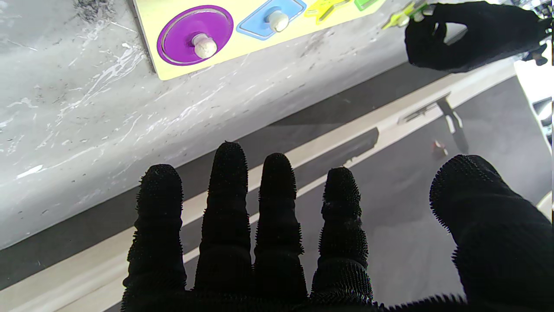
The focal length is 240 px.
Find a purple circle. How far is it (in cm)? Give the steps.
Pixel: (206, 20)
Edge pixels: (158, 53), (231, 17)
Size in pixels = √((231 - 158)² + (53 - 17)²) = 81 px
Physical size ≈ 4.9 cm
Distance = focal length × physical size / size in pixels = 240 × 4.9 / 81 = 14.5 cm
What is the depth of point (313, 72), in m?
0.346
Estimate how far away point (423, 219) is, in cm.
63.7
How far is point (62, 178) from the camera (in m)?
0.242
